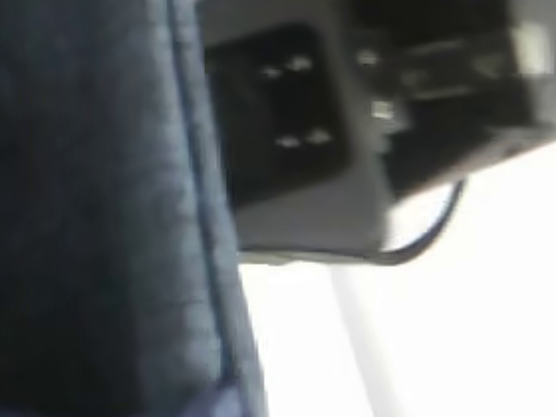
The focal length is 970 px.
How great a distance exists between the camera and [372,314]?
0.791 metres

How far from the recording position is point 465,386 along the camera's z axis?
0.780m

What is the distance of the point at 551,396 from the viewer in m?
0.767

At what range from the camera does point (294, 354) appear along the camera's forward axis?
0.646m

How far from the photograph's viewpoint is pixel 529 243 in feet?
2.478

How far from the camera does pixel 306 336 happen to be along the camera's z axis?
0.677 meters

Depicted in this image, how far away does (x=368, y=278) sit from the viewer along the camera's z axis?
2.592ft

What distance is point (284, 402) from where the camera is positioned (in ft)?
1.994

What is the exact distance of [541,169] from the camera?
2.449ft
